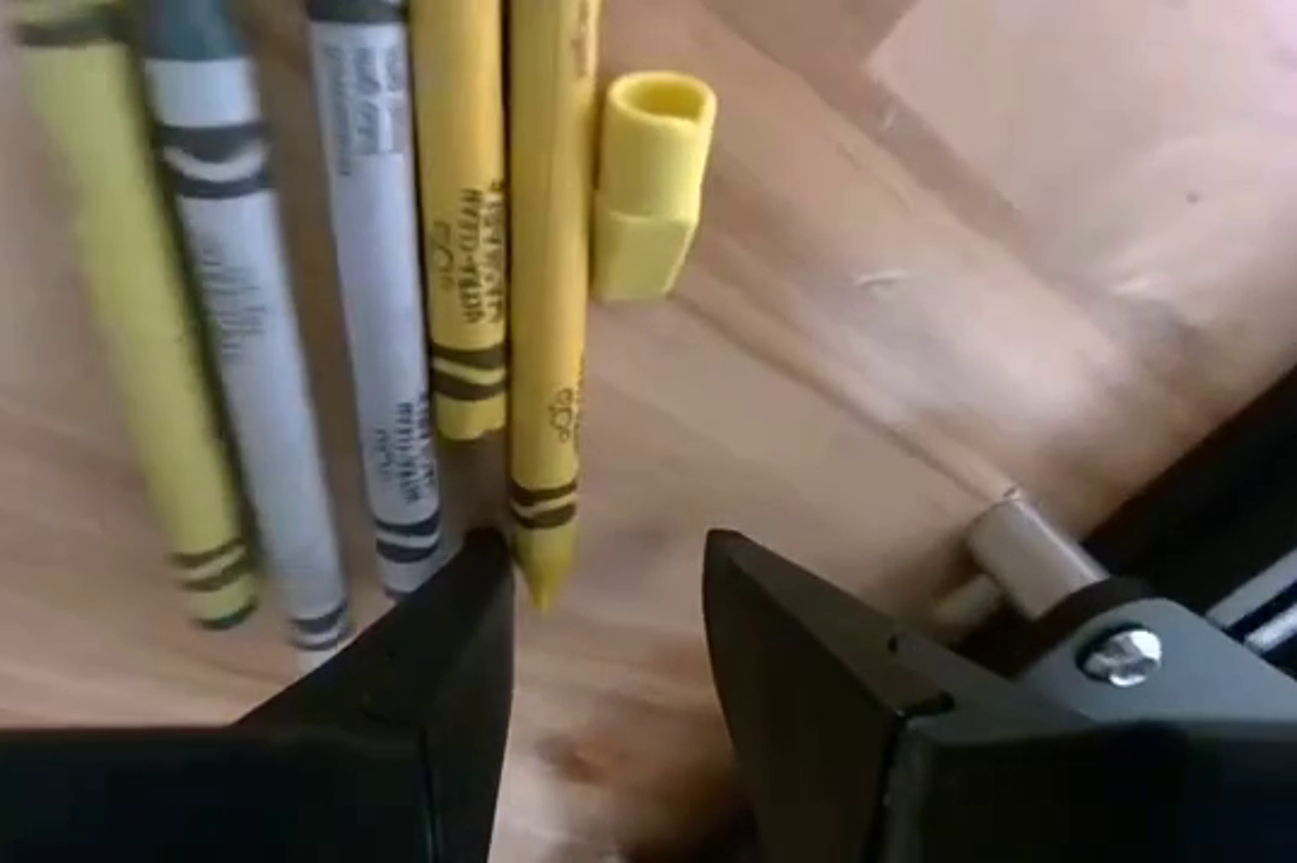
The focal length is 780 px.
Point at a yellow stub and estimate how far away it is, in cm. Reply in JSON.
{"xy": [661, 104], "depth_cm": 7.8}
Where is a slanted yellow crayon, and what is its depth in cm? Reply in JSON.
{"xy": [473, 196], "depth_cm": 7.9}
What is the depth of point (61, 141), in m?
0.071
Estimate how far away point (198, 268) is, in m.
0.079
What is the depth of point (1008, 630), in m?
0.125
